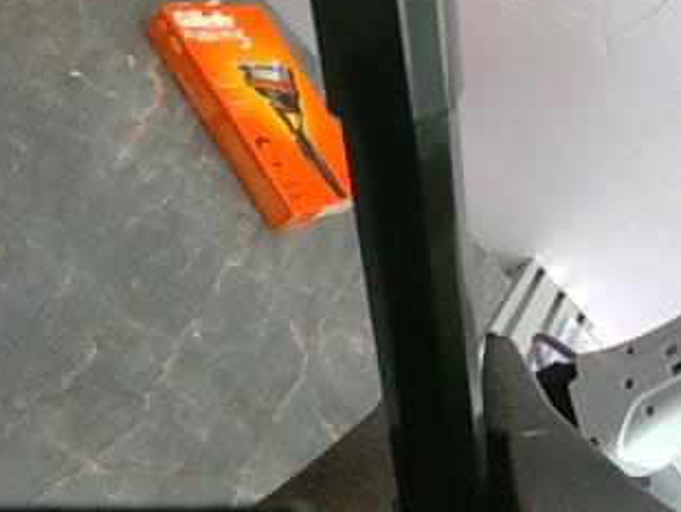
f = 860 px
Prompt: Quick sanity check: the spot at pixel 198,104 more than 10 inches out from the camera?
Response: yes

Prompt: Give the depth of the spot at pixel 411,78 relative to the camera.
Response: 2.6 inches

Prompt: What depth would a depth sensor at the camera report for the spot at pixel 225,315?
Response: 21.3 inches

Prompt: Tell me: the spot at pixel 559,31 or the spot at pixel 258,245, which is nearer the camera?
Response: the spot at pixel 258,245

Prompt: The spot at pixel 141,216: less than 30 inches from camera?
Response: yes

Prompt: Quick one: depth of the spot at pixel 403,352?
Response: 3.1 inches

